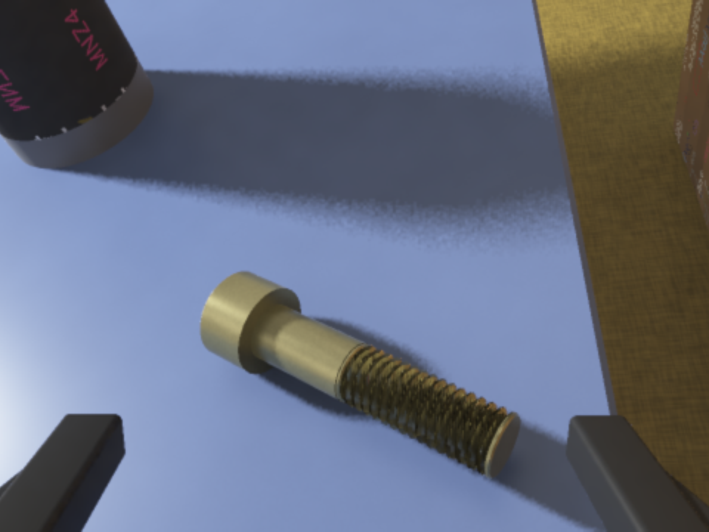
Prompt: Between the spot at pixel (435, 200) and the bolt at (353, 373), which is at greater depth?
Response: The spot at pixel (435, 200)

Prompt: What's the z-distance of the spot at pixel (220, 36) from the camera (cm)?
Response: 31.0 cm

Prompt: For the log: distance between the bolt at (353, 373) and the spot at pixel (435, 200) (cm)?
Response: 7.5 cm

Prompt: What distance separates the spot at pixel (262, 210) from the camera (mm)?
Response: 233 mm

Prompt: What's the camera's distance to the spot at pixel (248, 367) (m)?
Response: 0.182 m

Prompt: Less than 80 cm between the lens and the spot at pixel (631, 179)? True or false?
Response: False

